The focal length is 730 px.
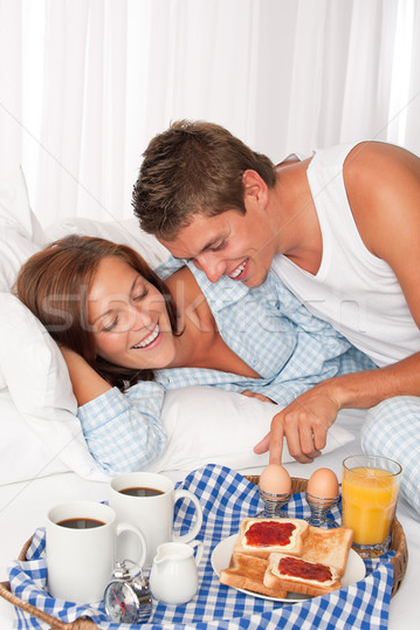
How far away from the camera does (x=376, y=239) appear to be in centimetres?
159

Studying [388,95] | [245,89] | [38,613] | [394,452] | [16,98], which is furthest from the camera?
[388,95]

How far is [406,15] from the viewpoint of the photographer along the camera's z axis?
3544 mm

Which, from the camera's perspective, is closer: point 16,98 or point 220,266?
point 220,266

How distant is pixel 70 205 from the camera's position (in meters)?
2.57

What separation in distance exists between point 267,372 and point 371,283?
360 millimetres

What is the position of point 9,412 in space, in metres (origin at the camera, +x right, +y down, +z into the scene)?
(-0.39, 0.19, 1.44)

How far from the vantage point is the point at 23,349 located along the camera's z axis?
1.41 m

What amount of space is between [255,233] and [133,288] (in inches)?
12.0

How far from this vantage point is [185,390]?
1684mm

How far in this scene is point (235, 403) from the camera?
5.33 feet

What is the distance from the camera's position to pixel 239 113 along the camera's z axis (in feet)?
9.72

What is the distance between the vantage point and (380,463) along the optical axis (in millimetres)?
1150

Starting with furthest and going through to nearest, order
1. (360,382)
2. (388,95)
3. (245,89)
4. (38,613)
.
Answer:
(388,95) > (245,89) > (360,382) > (38,613)

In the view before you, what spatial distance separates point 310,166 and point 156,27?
125 cm

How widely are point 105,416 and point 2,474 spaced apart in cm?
23

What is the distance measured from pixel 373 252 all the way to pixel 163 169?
50 cm

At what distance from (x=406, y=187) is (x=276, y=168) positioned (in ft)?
1.51

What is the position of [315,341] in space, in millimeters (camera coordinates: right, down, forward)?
(267, 67, 1856)

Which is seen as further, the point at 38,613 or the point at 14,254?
the point at 14,254

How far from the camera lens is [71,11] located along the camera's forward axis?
8.00 feet

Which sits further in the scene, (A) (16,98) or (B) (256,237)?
(A) (16,98)

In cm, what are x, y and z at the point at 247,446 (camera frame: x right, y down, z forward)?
(8, 27, 152)
